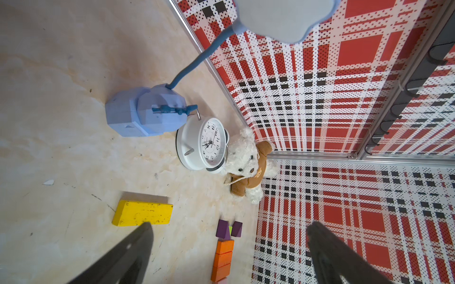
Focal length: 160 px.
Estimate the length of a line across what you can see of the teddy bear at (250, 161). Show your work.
Real size ≈ 19.2 cm
Endpoints: (231, 192), (263, 141)
Size in pixels = √((263 − 231)² + (192 − 141)²) = 60 px
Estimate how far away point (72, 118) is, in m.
0.175
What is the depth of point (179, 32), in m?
0.318
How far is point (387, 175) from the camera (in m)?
0.703
